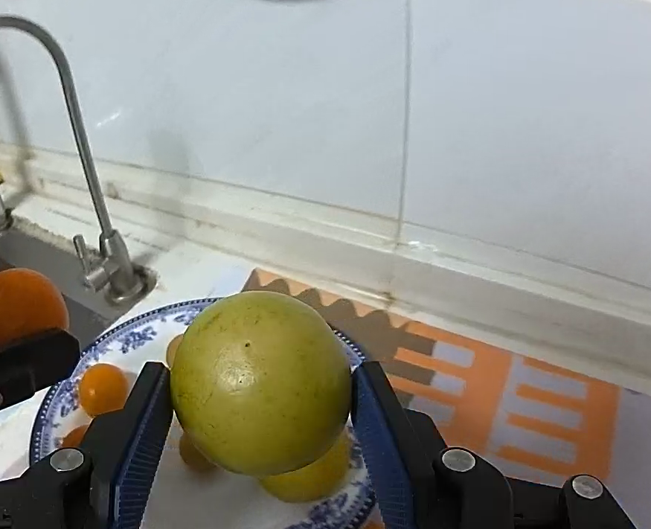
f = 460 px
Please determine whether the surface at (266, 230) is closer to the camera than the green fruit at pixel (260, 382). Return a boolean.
false

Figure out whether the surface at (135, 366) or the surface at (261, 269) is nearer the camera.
The surface at (135, 366).

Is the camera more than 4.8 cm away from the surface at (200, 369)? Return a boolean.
true

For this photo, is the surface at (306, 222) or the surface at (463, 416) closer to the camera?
Pretty sure it's the surface at (463, 416).

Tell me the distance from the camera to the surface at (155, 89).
It's about 36.4 cm away.

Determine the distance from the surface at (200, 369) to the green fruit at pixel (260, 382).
The distance is about 1.5 cm.

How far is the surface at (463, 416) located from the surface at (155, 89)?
Around 35.6 cm.

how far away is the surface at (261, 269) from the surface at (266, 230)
Roughly 3.3 cm.

